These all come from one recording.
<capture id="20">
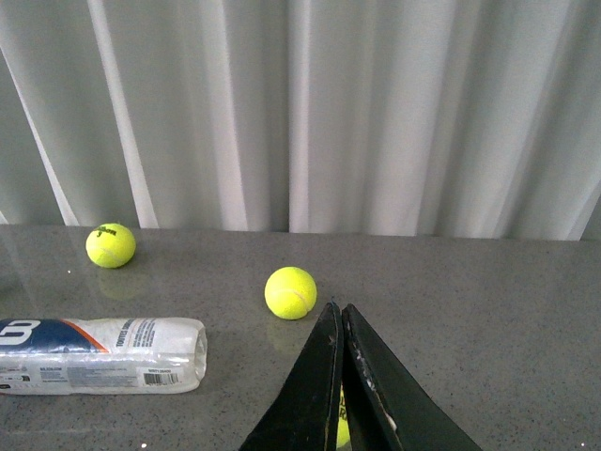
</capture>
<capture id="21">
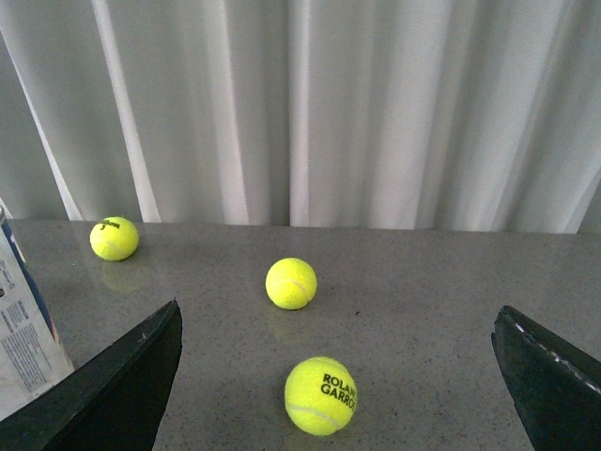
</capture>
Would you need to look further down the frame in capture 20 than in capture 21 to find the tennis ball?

No.

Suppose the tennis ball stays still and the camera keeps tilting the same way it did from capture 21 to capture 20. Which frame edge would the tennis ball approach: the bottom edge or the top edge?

The top edge.

